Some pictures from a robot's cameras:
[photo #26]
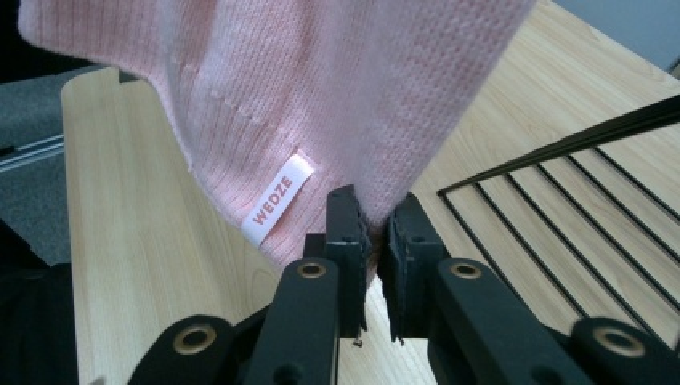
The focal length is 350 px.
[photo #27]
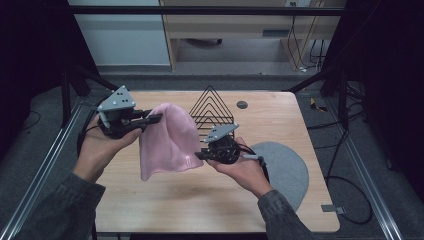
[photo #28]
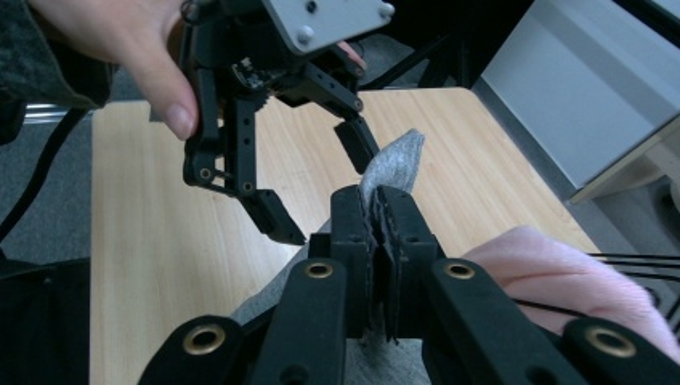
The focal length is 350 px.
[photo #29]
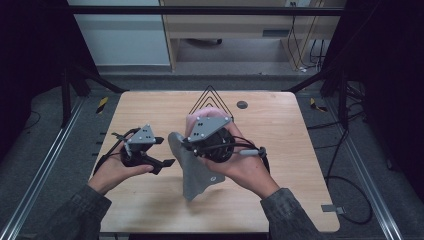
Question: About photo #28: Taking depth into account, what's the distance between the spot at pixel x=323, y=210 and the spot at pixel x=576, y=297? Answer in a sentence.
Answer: I'd say 26.6 centimeters.

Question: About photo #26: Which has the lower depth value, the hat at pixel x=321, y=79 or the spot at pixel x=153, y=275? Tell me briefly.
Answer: The hat at pixel x=321, y=79.

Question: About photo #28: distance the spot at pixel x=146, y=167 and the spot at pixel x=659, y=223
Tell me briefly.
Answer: About 193.0 centimeters, straight-line.

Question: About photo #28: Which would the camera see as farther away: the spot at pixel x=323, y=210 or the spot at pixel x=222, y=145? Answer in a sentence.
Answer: The spot at pixel x=323, y=210 sits farther back.

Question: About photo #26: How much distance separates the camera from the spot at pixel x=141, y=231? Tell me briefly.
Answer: Maybe 27.8 centimeters.

